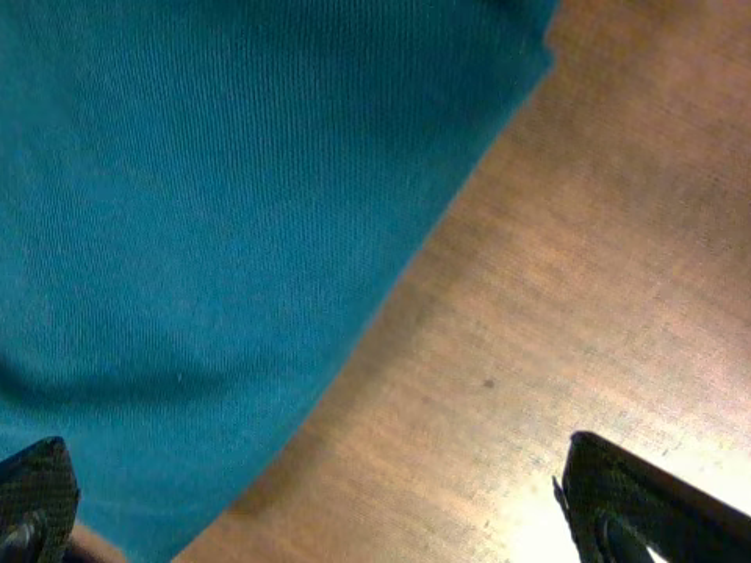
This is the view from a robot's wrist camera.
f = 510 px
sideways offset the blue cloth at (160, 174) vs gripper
Left 1.6 in
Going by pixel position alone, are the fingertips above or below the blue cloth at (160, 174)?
Below
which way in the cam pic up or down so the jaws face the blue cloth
Up
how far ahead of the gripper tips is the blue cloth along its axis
2.2 in
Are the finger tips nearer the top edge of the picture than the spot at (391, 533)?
Yes
